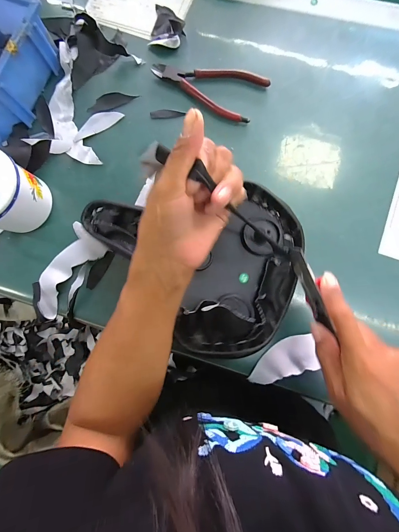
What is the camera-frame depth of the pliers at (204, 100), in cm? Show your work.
Opposite edges: (151, 67), (270, 84)
Real size across the view ≈ 16.6 cm
Size in pixels = sqrt((270 - 151)^2 + (84 - 67)^2) = 120 px
Focal length ≈ 260 px
Depth = focal length * real size / size in pixels = 260 * 16.6 / 120 = 36.0 cm
